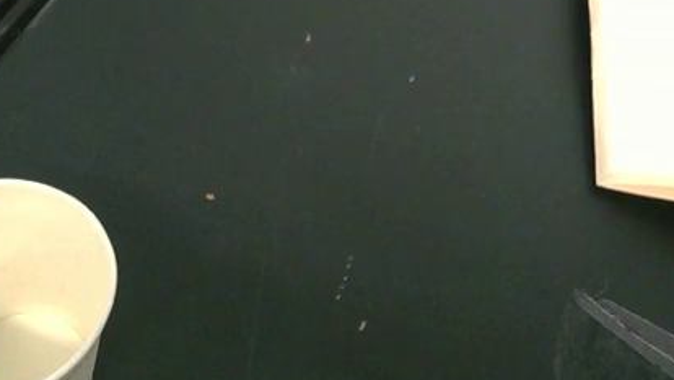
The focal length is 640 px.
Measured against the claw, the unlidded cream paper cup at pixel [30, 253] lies left.
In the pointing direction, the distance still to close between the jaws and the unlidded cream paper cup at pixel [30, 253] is 150 mm.
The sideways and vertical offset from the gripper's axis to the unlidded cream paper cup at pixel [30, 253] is 106 mm left and 105 mm down.
